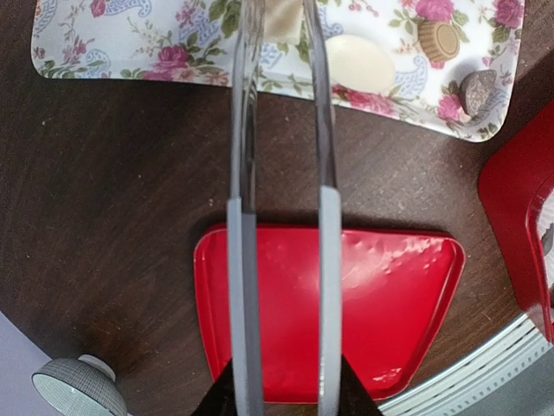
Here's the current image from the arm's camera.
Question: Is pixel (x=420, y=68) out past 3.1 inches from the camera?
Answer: Yes.

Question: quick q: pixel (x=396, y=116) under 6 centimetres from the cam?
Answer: No.

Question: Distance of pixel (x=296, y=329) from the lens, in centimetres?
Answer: 21.6

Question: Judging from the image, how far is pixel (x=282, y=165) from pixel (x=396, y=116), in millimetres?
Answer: 69

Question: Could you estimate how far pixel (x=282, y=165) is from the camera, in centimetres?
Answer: 16.6

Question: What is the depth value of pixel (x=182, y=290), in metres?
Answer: 0.203

